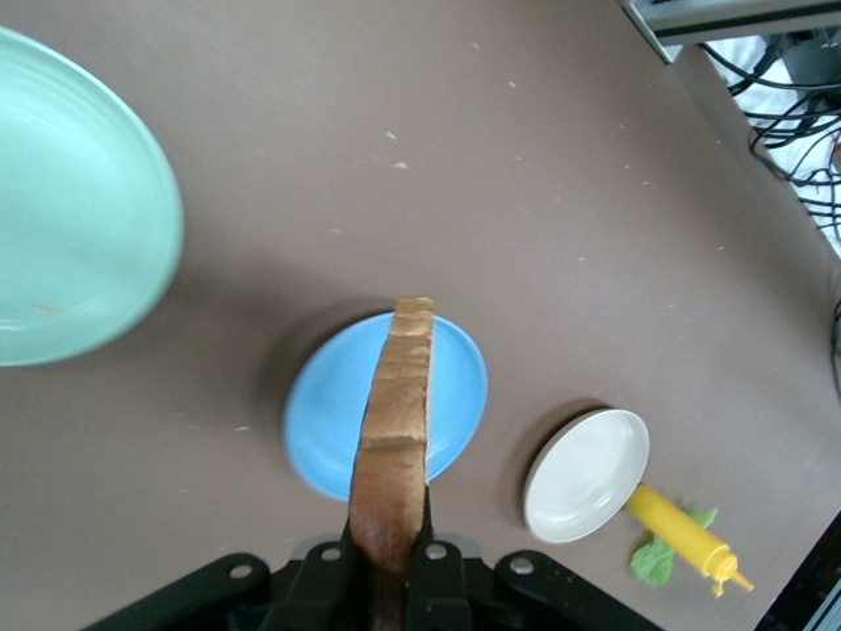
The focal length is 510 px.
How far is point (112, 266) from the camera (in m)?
0.34
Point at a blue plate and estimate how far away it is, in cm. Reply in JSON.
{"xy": [325, 406], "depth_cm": 45.8}
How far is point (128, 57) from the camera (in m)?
0.32
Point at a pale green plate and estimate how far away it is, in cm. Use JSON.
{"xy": [92, 224], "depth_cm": 33.1}
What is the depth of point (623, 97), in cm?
48.8
